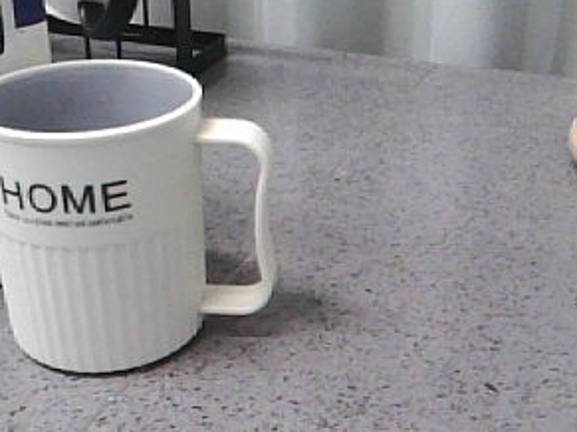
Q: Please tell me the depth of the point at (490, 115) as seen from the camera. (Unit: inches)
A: about 23.7 inches
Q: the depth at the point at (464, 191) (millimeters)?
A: about 506 millimeters
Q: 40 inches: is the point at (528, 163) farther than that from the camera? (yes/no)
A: no
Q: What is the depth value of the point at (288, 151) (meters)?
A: about 0.550 meters
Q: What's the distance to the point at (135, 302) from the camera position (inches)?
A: about 13.7 inches
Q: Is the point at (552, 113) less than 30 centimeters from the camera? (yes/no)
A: no
